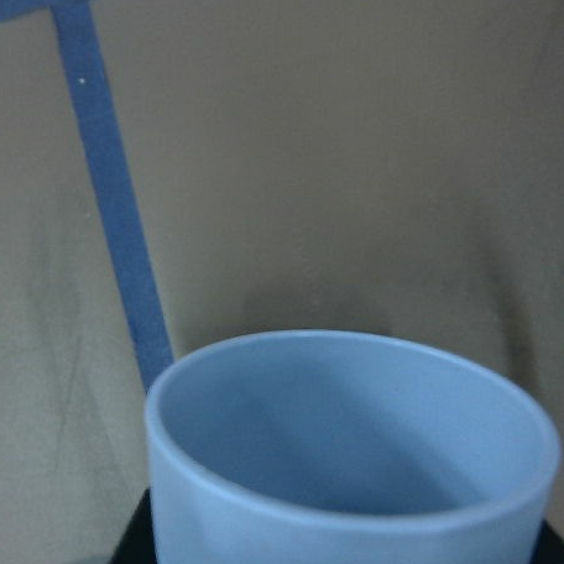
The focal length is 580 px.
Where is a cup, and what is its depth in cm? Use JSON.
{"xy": [324, 460], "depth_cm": 14.9}
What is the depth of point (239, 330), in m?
0.156
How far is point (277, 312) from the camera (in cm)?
15.5
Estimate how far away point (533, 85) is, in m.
0.143
